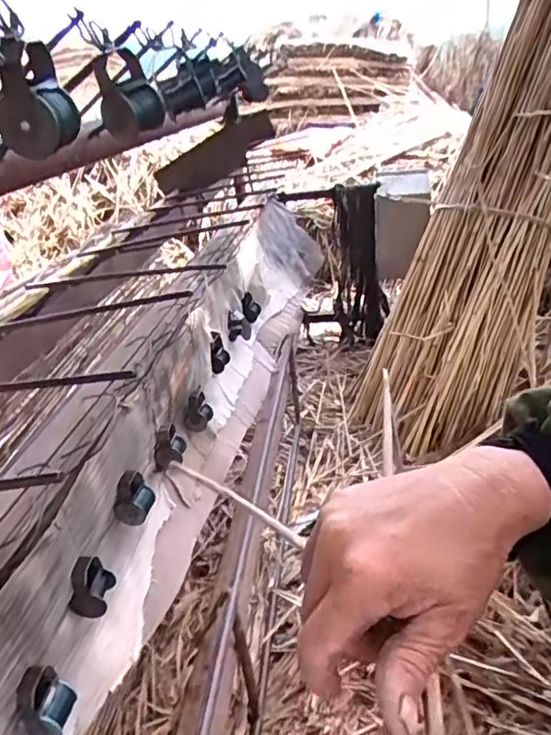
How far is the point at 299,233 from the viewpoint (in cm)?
192.6

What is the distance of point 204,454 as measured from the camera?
1100 mm

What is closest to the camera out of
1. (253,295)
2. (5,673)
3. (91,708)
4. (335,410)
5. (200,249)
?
(5,673)

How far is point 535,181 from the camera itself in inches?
76.70

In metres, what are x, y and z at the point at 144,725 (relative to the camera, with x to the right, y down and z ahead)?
(-0.231, 0.629, 0.970)

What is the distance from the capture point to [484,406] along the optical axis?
176.5 centimetres

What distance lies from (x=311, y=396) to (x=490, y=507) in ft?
6.021

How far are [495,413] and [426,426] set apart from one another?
0.252 m

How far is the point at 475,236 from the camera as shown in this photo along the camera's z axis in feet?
5.396

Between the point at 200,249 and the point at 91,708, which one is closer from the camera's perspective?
the point at 91,708

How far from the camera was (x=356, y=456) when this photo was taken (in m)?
1.734

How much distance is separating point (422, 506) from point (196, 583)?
122.5 centimetres

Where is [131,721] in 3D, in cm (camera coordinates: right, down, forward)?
(-25.9, 63.3, 98.7)

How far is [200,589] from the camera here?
131.8cm

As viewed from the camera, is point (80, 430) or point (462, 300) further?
point (462, 300)

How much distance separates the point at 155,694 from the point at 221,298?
800mm

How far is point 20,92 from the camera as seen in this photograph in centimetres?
37.9

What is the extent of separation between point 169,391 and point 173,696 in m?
0.564

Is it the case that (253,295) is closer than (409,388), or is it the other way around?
(253,295)

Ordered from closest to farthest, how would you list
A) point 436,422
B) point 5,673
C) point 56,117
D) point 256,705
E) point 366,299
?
point 56,117, point 5,673, point 256,705, point 436,422, point 366,299

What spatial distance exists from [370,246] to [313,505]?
1.006 metres

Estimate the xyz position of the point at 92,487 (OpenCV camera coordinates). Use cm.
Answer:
(-23.2, 15.3, 70.0)

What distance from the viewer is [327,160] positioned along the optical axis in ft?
9.032
